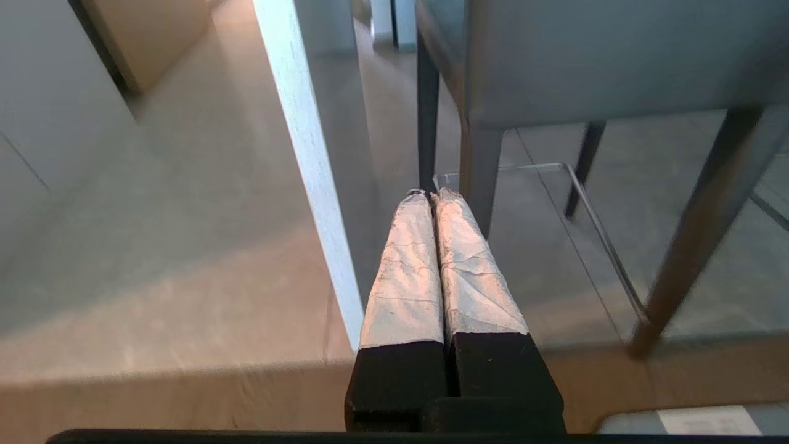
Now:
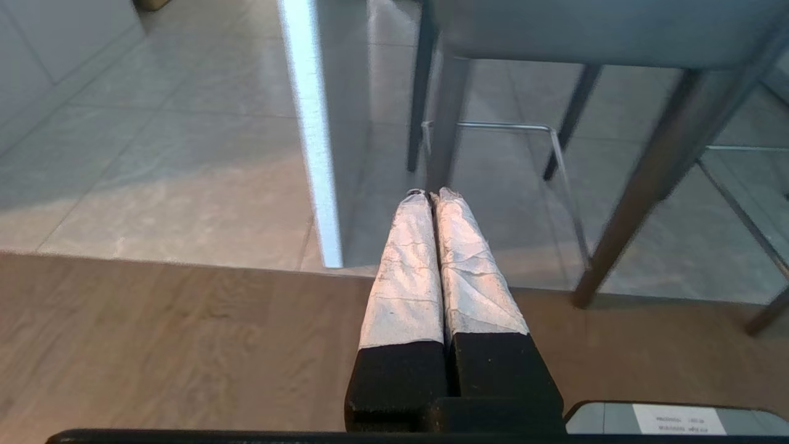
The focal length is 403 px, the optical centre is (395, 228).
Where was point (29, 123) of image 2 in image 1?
[26, 232]
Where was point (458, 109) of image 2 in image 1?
[488, 183]
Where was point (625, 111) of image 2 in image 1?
[632, 131]
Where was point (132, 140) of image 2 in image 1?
[133, 235]
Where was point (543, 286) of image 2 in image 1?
[592, 339]
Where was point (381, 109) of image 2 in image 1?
[384, 165]
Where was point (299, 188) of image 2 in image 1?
[312, 264]
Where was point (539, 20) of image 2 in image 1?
[573, 82]
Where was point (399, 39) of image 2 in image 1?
[388, 90]
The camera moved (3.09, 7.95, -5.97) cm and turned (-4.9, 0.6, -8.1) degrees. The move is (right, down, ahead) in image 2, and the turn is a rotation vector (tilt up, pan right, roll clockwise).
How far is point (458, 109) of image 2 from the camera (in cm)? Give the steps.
Match in image 1: (488, 183)
Lens distortion: small
With the camera's turn undone = (488, 183) rotated by (4.9, -0.6, 8.1) degrees = (493, 161)
Parallax in y = 161 − 109 = 52 px
Pixels from centre = 161 − 228 = -67 px
Depth = (focal length × move down − pixels from centre × move ahead) ÷ parallax = (403 × 7.95 − (-67) × (-5.97)) ÷ 52 = (3203.85 − 399.99) ÷ 52 = 2803.86 ÷ 52 = 53.9 cm
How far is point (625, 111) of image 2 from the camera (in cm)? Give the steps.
Match in image 1: (632, 131)
Lens distortion: small
With the camera's turn undone = (632, 131) rotated by (4.9, -0.6, 8.1) degrees = (645, 130)
Parallax in x = 645 − 625 = 20 px
Pixels from centre = 645 − 395 = 250 px
Depth = (focal length × move right − pixels from centre × move ahead) ÷ parallax = (403 × 3.09 − 250 × (-5.97)) ÷ 20 = (1245.27 − (-1492.5)) ÷ 20 = 2737.77 ÷ 20 = 136.9 cm
